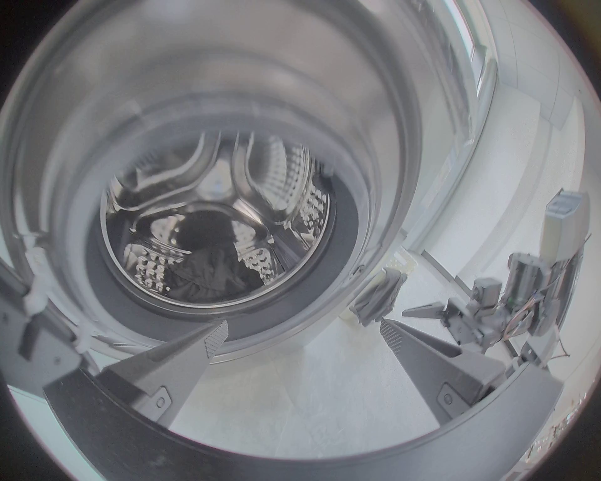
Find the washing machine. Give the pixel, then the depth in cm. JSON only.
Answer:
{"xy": [381, 107], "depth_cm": 8.9}

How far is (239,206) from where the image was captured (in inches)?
16.36

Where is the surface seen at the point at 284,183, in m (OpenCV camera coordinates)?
(-0.043, -0.154, 0.430)

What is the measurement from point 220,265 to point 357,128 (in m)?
0.38

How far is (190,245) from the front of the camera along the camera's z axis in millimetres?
393

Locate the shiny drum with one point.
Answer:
[275, 169]

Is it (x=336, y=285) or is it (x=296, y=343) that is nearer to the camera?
(x=336, y=285)

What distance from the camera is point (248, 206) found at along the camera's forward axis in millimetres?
429

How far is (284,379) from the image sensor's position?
44.7 centimetres

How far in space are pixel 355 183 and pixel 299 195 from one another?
35.5cm

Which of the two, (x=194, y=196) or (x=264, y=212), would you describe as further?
(x=264, y=212)

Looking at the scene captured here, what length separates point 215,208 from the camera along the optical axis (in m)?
0.38

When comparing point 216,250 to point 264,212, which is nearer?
point 216,250

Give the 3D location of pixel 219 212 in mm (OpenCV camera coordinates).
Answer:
(-209, -71, 395)

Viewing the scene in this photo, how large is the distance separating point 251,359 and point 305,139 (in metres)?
0.45

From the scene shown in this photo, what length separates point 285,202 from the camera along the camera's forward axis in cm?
47.9

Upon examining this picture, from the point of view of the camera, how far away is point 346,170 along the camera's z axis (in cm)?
11.6

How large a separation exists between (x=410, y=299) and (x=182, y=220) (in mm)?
1486

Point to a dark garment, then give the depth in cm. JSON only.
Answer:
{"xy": [209, 265], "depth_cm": 35.8}

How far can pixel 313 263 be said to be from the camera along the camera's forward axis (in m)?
0.29
